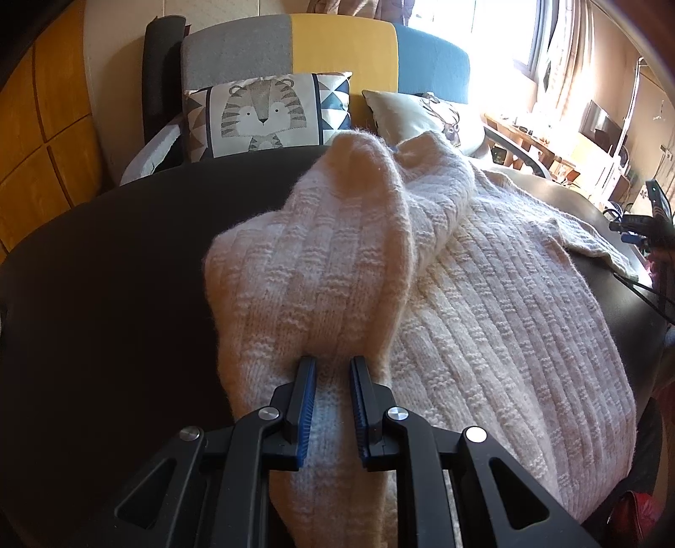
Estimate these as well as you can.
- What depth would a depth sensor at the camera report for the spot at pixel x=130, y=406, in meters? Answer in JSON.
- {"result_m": 0.131}
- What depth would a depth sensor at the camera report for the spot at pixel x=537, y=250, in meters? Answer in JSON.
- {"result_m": 0.225}
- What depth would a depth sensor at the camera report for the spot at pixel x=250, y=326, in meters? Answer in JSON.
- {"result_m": 0.116}
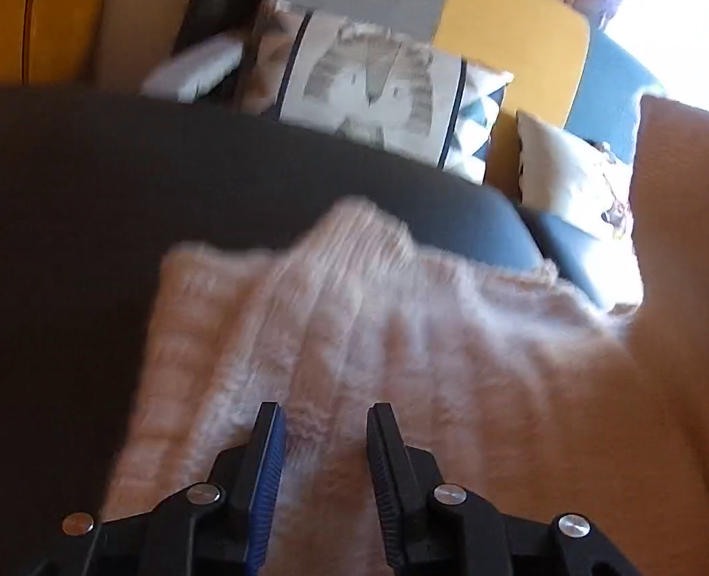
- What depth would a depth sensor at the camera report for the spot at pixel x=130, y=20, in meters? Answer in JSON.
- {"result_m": 0.924}
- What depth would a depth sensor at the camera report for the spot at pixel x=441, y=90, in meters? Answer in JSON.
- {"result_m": 0.738}
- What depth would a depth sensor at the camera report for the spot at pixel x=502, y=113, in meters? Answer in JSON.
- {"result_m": 0.845}
